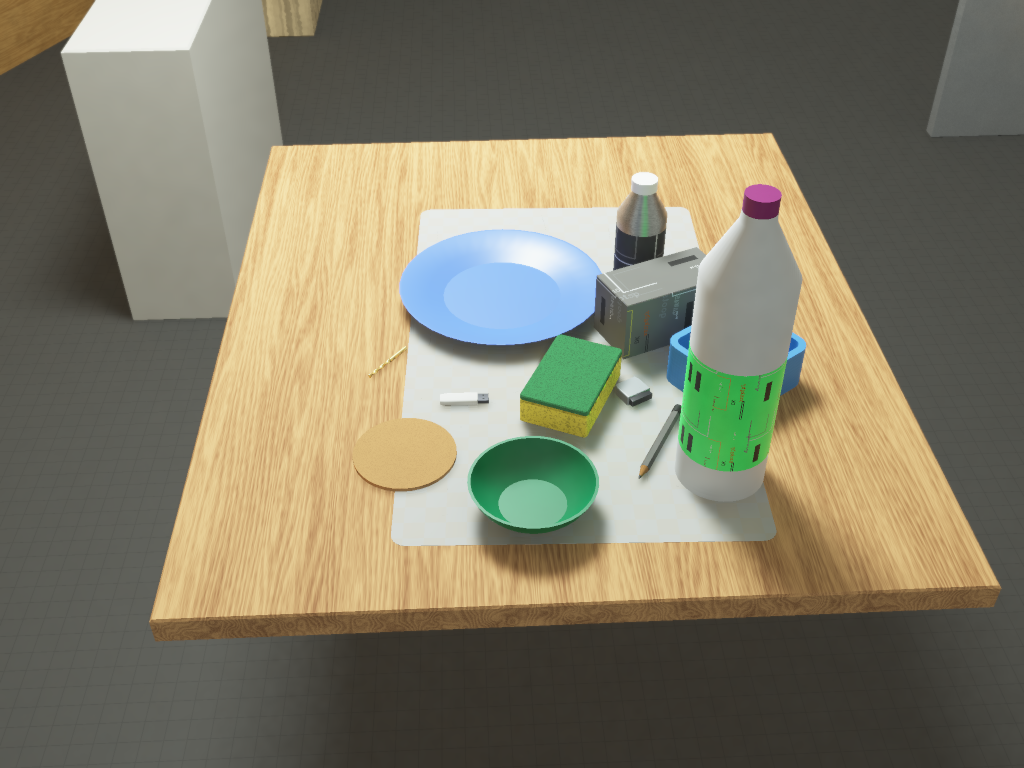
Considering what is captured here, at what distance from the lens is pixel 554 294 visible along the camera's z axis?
1.33m

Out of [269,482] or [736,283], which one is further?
[269,482]

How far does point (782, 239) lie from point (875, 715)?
1103 mm

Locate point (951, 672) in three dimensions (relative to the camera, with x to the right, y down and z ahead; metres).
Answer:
(0.718, 0.471, 1.803)

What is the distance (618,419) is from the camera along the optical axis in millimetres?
1155

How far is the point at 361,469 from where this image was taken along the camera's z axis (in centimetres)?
109.2

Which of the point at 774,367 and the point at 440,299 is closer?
the point at 774,367

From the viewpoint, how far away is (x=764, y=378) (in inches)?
38.16

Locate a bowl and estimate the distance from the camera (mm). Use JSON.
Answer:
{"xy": [533, 484], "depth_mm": 1075}

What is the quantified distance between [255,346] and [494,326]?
0.897 ft

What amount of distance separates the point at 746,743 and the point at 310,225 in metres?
1.02

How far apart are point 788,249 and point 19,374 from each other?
6.516 ft

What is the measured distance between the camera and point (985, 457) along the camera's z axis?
7.213 feet

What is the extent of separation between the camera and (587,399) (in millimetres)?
1125

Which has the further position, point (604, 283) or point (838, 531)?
point (604, 283)

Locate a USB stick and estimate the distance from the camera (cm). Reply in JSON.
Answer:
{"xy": [463, 399], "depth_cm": 117.0}

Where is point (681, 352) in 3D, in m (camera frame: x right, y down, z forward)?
(0.179, -0.033, 1.164)

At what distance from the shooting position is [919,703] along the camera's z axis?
1.76 metres

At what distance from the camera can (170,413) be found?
2311mm
